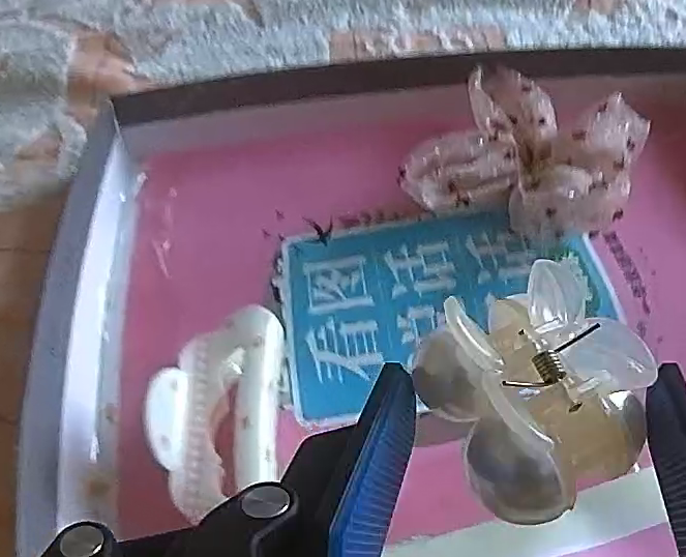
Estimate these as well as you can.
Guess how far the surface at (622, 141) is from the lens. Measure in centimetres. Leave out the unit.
24.1
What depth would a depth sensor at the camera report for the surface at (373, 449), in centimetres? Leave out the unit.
9.6
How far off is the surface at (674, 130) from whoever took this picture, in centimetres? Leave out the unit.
28.0
